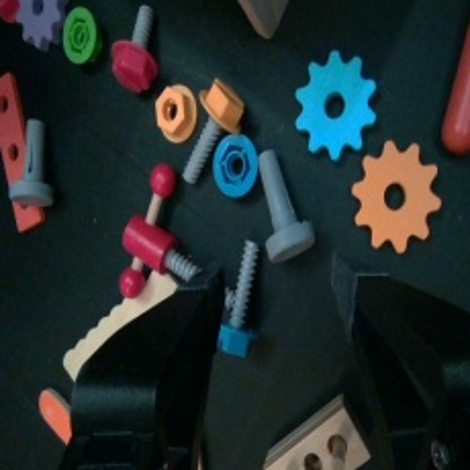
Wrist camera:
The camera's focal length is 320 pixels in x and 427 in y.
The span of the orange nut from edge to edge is 1.2 inches.
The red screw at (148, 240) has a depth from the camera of 9.5 inches.
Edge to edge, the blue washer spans 1.3 inches.
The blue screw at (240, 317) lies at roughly 8.8 inches from the camera.
